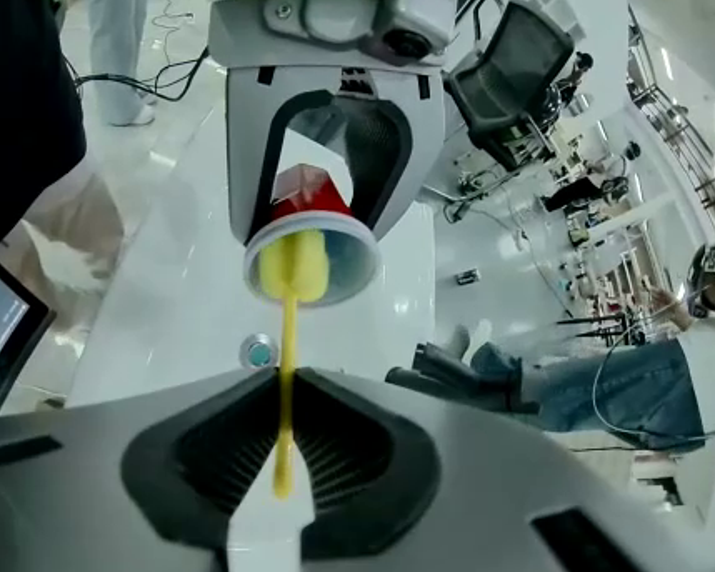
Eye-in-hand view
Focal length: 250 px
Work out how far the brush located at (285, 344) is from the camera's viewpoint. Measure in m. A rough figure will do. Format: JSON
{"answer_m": 0.1}
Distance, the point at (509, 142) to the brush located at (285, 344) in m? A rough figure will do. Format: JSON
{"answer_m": 1.5}
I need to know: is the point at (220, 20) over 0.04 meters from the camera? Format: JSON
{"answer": true}
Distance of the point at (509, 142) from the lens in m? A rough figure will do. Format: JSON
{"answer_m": 1.1}
